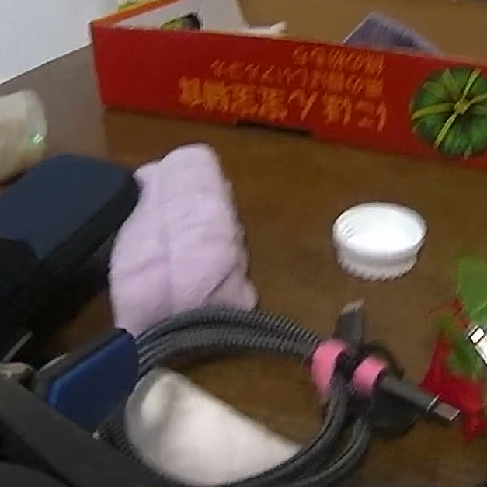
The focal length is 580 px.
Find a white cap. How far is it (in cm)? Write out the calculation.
Position in the image: (377, 241)
Opposite edges: (332, 241), (424, 241)
Apparent span = 424 − 332 = 92 px
Actual span ≈ 4.1 cm
Distance = focal length × actual span / apparent span = 580 × 4.1 / 92 = 25.8 cm
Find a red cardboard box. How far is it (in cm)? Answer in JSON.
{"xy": [311, 97], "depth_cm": 36.6}
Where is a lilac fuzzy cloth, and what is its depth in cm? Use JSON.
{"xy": [179, 237], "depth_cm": 22.0}
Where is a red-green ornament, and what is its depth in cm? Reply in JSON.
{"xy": [481, 294], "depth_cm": 18.4}
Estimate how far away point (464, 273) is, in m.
0.190
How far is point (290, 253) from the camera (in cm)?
27.4
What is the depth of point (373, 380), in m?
0.179
